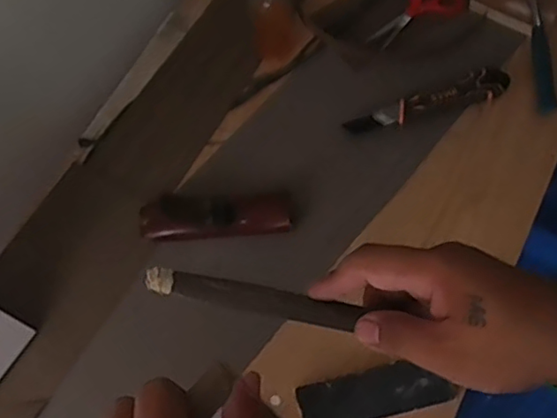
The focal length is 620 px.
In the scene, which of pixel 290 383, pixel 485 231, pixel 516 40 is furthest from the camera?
pixel 516 40

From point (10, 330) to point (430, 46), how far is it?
0.67 m

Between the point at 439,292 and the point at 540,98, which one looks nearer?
the point at 439,292

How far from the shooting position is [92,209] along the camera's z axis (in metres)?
0.84

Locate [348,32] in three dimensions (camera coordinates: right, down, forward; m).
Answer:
(0.103, -0.259, 0.916)

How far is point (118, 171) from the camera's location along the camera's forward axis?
34.25 inches

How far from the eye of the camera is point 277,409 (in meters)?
0.71

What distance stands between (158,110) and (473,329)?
0.69 metres

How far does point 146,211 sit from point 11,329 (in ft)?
0.69

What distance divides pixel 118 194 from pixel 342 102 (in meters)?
0.33

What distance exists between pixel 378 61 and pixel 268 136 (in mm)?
198

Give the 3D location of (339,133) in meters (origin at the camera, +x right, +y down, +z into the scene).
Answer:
(0.083, -0.102, 0.849)

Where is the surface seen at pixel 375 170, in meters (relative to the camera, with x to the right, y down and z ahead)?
(0.129, -0.052, 0.824)

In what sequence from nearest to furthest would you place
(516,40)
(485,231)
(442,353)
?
(442,353), (485,231), (516,40)

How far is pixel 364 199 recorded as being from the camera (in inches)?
32.03

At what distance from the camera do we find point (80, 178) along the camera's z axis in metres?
0.87

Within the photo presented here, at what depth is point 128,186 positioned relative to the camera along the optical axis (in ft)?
2.80

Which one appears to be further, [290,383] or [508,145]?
[508,145]

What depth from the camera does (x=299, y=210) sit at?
80.7cm

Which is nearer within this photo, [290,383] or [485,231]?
[290,383]

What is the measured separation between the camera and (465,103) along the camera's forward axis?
85.5cm

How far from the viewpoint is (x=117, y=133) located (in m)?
0.90

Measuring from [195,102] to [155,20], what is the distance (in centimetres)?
14.8
